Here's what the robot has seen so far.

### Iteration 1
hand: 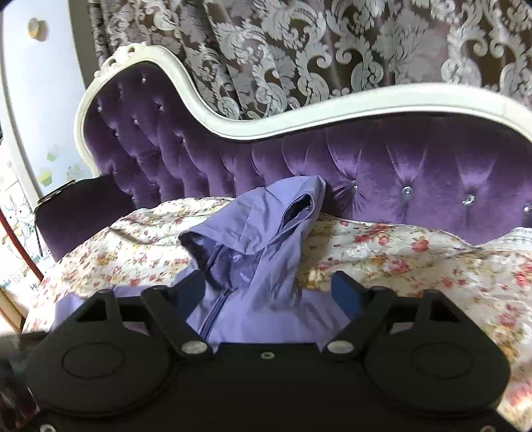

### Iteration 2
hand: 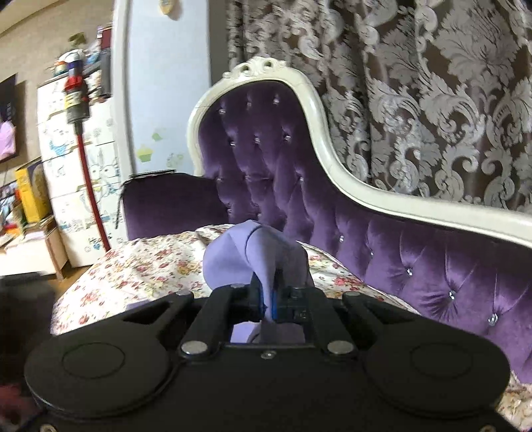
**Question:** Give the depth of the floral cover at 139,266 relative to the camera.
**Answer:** roughly 49.9 centimeters

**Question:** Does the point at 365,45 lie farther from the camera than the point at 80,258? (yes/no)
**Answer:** no

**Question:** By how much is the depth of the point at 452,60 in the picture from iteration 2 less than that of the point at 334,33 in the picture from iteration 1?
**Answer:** 6.7 centimeters

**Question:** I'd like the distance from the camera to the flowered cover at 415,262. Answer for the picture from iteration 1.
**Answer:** roughly 25.7 centimeters

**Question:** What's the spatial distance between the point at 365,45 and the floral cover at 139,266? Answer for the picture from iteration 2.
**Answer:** roughly 64.9 centimeters

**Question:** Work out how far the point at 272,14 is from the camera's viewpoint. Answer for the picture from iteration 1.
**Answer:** roughly 29.1 centimeters

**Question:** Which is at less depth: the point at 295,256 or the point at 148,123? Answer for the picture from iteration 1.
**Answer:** the point at 295,256

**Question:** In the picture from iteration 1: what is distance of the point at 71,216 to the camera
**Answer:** roughly 57.4 centimeters

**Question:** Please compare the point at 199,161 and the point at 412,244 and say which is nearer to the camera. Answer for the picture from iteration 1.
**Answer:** the point at 412,244

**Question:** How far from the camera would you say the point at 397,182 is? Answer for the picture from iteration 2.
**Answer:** roughly 43.4 centimeters

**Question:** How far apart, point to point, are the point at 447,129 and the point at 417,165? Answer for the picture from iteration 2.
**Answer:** roughly 10.8 centimeters

